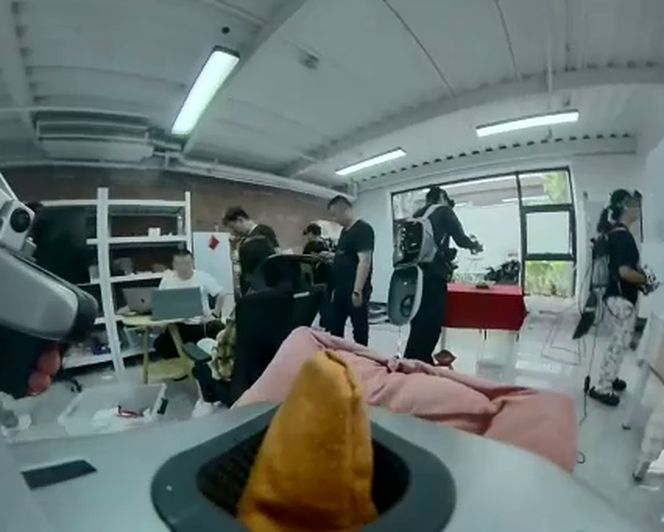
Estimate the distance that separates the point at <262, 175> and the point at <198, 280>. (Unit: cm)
224.0 cm
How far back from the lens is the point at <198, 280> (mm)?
1995 mm
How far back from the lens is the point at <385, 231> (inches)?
190.2 in
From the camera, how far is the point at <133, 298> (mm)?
1411 mm
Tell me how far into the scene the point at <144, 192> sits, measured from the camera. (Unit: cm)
260.0 cm
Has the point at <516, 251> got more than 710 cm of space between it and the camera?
No
